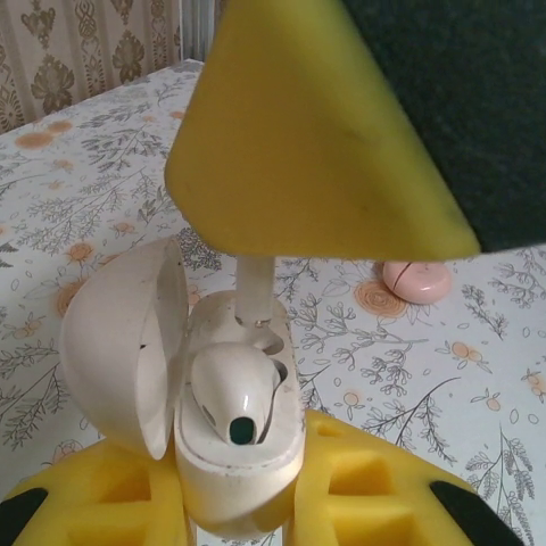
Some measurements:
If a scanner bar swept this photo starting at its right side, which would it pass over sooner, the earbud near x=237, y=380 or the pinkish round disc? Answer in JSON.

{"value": "the pinkish round disc"}

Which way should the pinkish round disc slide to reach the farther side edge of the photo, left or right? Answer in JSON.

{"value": "left"}

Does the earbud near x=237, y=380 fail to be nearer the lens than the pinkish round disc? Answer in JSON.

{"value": "no"}

